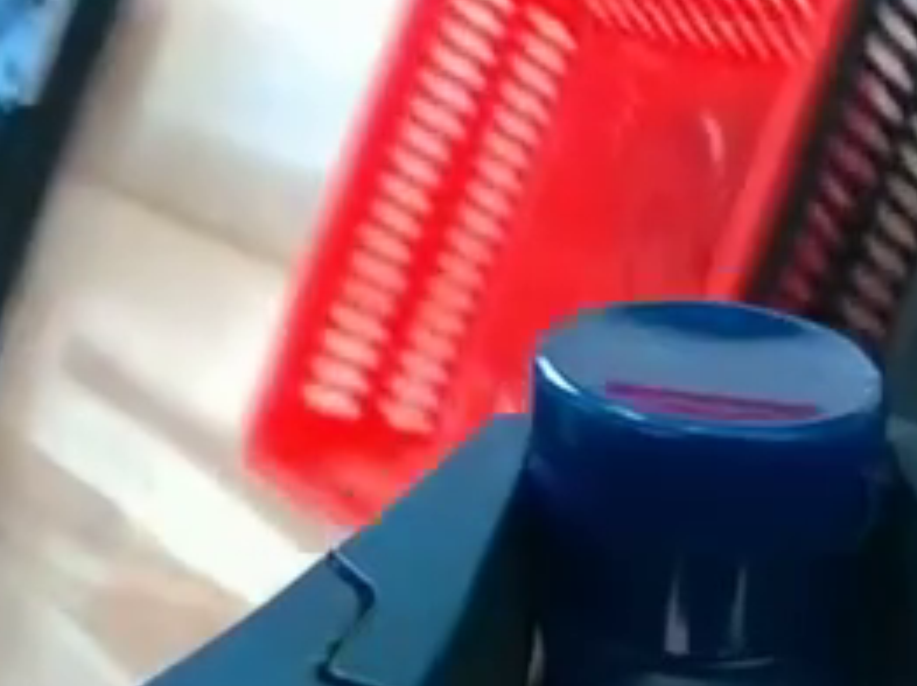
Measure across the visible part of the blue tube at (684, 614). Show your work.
Actual size ≈ 2.4 cm
Edges: (543, 606), (854, 624)
Size in the image = √((854 - 543)² + (624 - 606)²) = 312 px
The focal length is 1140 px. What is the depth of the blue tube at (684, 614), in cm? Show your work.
Distance = focal length · actual size / size in the image = 1140 · 2.4 / 312 = 8.8 cm
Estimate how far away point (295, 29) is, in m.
0.393
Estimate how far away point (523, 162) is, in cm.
31.6
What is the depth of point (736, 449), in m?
0.081
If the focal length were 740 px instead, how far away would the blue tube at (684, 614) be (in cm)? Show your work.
Distance = focal length · actual size / size in the image = 740 · 2.4 / 312 = 5.7 cm
